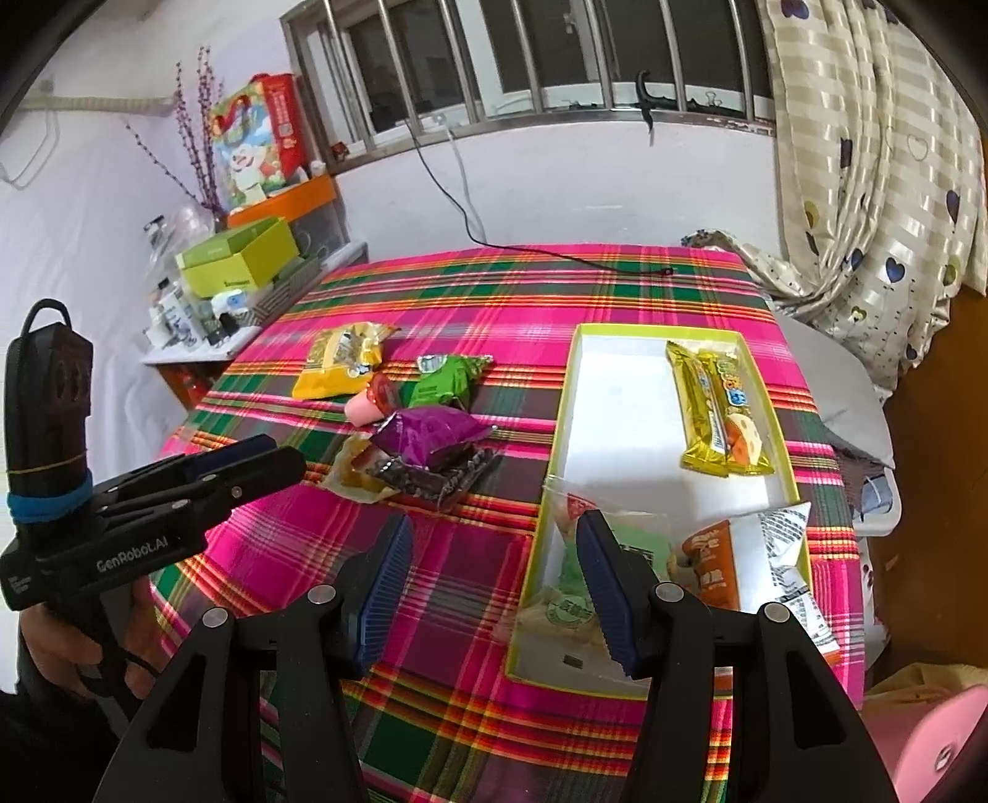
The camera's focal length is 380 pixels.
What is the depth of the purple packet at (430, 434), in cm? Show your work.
Physical size ≈ 4.4 cm
Opposite edges: (414, 466), (446, 406)
Size in pixels = √((446 − 414)² + (466 − 406)²) = 68 px
Distance from the camera = focal length × physical size ÷ size in pixels = 380 × 4.4 ÷ 68 = 24.6 cm
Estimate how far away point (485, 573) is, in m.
0.219
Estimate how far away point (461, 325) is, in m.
0.429
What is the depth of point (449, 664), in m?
0.181
